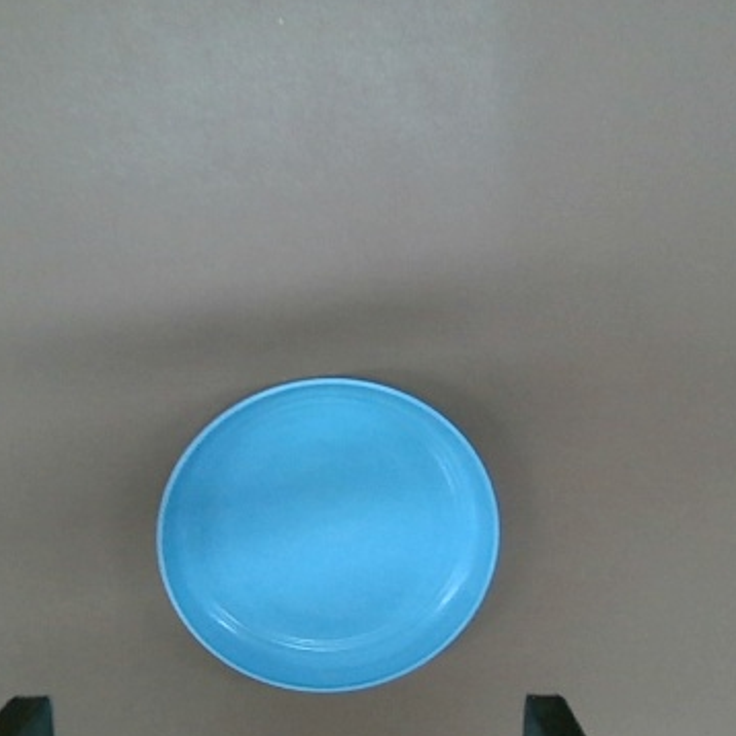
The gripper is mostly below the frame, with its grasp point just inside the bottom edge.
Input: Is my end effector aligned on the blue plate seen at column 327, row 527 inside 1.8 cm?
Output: No.
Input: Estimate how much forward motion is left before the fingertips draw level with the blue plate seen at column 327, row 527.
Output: 31.7 cm.
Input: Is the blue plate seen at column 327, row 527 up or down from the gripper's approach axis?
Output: Down.
